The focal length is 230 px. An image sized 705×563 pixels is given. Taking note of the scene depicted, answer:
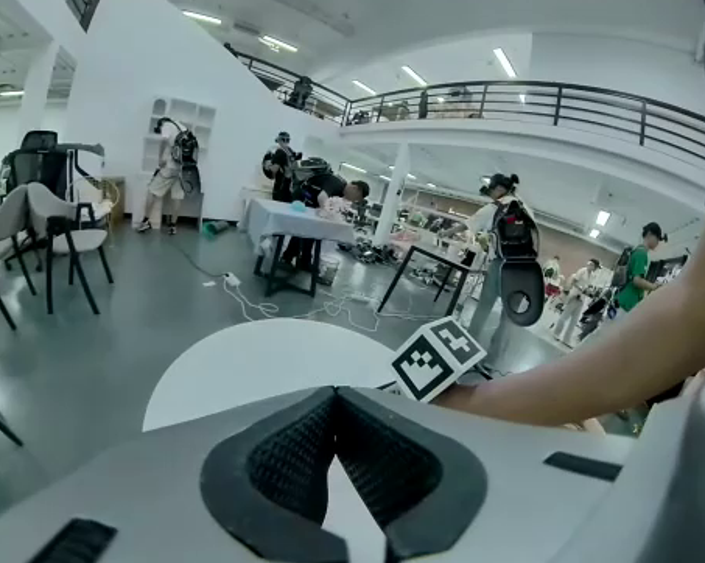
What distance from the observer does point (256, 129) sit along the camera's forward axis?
3.453 metres

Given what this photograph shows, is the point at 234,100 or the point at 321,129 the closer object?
the point at 234,100

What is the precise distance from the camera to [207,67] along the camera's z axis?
7.952 feet

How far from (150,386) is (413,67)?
29.777ft

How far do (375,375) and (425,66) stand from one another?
8.546 meters

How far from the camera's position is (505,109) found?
3.410 metres

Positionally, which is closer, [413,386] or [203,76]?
[413,386]

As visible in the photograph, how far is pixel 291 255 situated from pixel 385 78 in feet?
26.441

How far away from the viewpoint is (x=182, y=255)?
2.203 m

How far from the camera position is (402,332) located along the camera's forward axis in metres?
2.179

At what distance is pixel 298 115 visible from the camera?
15.816 feet

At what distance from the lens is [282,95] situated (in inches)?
201.05

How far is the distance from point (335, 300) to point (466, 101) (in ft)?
15.133

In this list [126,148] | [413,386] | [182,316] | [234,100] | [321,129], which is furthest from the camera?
[321,129]

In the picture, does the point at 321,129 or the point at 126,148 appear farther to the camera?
the point at 321,129

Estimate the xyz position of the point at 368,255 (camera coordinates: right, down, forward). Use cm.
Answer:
(28.1, -46.0, 421.6)

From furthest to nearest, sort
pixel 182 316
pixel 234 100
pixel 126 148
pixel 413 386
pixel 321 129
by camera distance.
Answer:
pixel 321 129
pixel 234 100
pixel 126 148
pixel 182 316
pixel 413 386

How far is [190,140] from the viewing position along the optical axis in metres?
2.355

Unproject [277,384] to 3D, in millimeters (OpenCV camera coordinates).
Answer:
(-127, 181, 379)

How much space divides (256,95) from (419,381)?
15.449 ft

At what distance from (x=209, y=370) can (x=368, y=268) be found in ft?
11.489

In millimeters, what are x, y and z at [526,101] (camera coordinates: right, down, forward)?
(3199, -3147, 3099)

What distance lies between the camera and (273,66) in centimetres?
421.7
